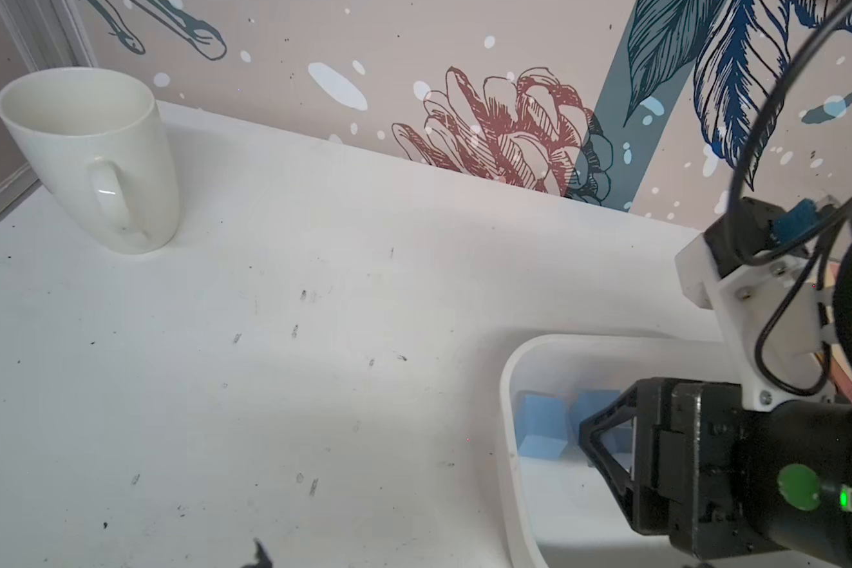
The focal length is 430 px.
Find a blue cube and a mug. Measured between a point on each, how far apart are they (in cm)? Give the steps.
Blue cube: at (541, 433), depth ≈ 28.9 cm
Mug: at (82, 116), depth ≈ 30.6 cm
Offset in the image plane ≈ 38.2 cm
Depth offset = 30.6 − 28.9 = 1.7 cm
Total distance = √(offset in the image plane² + depth offset²) = √(38.2² + 1.7²) = 38.2 cm
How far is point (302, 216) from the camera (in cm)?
40.9
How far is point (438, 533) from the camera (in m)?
0.27
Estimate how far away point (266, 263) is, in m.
0.37
